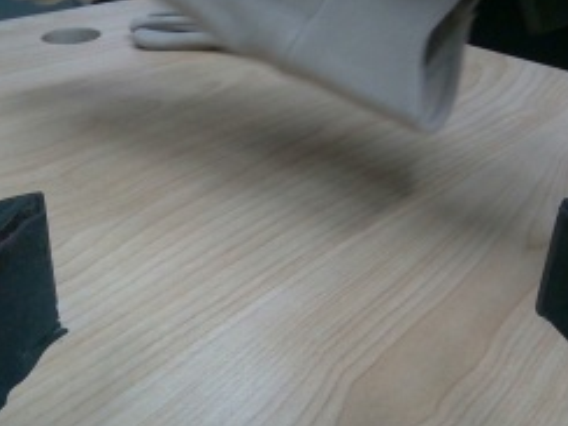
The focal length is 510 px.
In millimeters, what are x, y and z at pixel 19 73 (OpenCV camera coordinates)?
(-189, -100, 345)

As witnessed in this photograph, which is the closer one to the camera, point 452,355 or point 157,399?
point 157,399

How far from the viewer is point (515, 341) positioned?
0.574 ft

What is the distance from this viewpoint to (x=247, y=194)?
23.7cm

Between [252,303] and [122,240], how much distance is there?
63 mm

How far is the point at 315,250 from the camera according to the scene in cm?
20.7

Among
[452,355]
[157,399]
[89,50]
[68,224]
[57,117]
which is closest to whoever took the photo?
[157,399]

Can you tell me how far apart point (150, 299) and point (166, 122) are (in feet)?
0.473

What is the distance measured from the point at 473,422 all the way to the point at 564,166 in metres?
0.180

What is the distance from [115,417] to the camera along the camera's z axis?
0.460 feet

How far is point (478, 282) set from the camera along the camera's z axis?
0.198 meters

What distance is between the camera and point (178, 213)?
221 millimetres

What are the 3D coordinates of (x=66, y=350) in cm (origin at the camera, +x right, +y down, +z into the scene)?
(-6.9, 4.4, 15.7)

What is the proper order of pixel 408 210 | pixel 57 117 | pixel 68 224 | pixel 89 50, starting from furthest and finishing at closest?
pixel 89 50, pixel 57 117, pixel 408 210, pixel 68 224

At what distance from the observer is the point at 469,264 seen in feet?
0.677

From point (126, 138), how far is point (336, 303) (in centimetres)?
15.8

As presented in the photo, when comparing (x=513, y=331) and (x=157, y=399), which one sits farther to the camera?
(x=513, y=331)

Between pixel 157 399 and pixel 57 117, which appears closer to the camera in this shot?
pixel 157 399

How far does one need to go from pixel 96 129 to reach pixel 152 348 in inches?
6.53

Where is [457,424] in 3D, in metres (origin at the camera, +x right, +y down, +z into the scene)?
(0.049, 0.060, 0.148)

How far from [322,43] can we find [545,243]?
0.127 m

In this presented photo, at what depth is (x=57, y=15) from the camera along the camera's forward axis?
0.471m

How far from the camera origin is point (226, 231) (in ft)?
0.701
